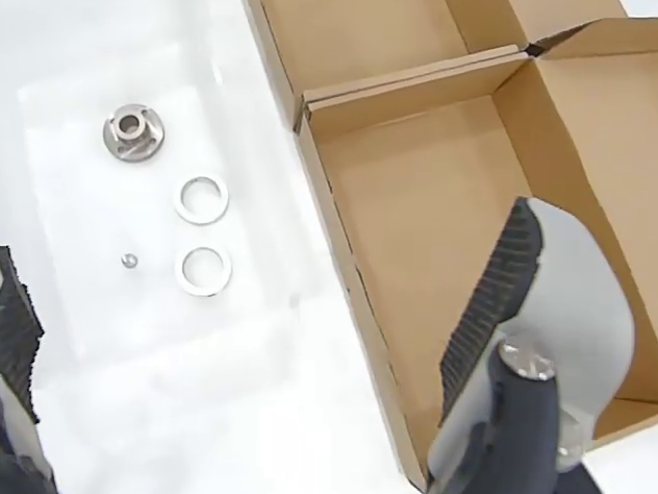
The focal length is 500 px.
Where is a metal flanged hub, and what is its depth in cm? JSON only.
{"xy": [131, 132], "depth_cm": 45.8}
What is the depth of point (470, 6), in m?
0.49
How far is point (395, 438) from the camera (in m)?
0.41
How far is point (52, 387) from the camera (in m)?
0.42
